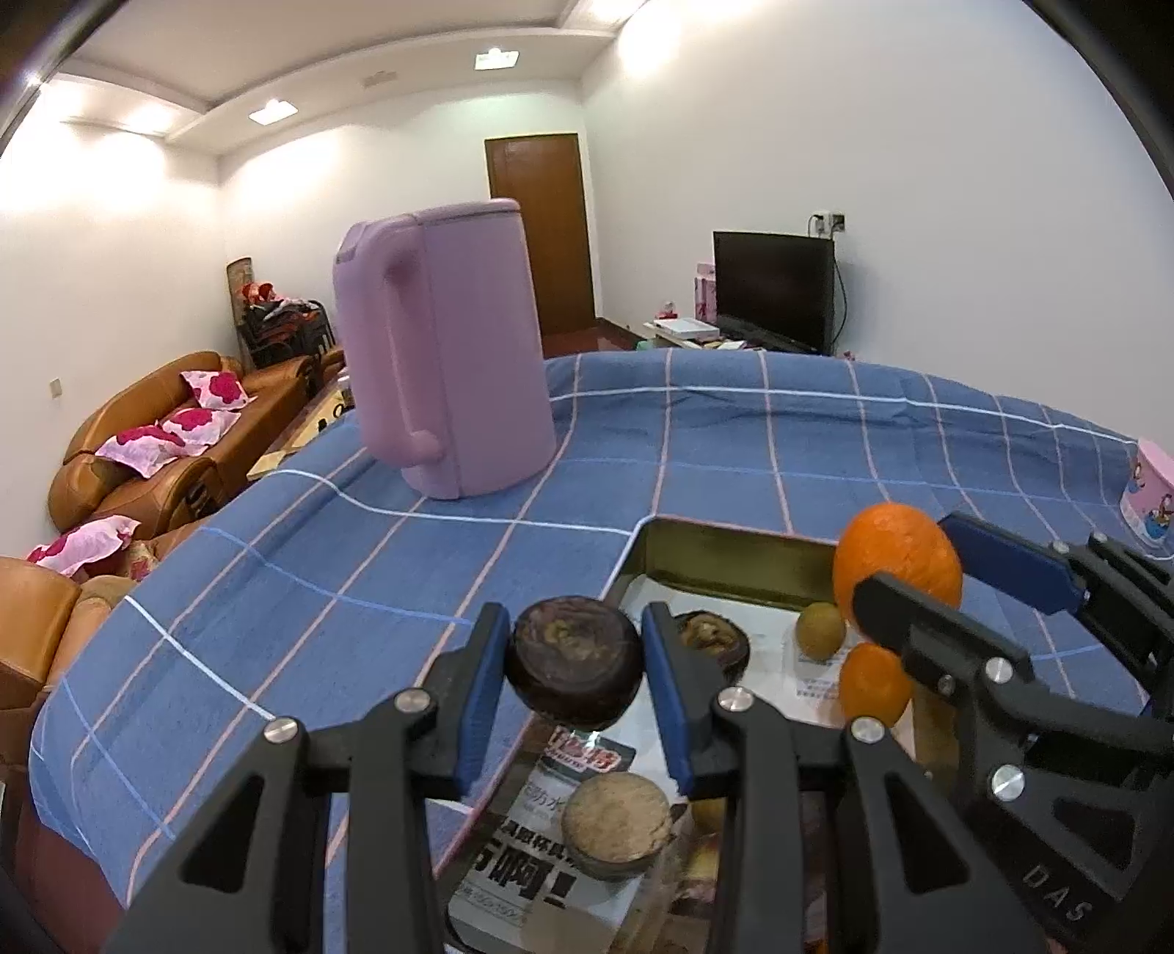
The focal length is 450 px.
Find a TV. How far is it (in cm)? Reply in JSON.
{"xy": [776, 282], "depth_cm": 151.4}
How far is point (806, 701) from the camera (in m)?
0.165
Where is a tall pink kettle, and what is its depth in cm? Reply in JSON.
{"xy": [438, 316], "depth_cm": 26.8}
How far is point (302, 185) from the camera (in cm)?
276.2
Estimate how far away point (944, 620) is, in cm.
7.4
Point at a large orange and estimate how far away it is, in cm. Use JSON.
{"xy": [874, 684], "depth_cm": 13.9}
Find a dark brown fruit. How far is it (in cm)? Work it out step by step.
Position in the image: (572, 654)
Endpoints: (511, 636), (639, 685)
Size in the image = sqrt((639 - 511)**2 + (685 - 636)**2) = 137 px
Actual size ~ 3.5 cm
Depth = focal length * actual size / size in the image = 450 * 3.5 / 137 = 11.5 cm
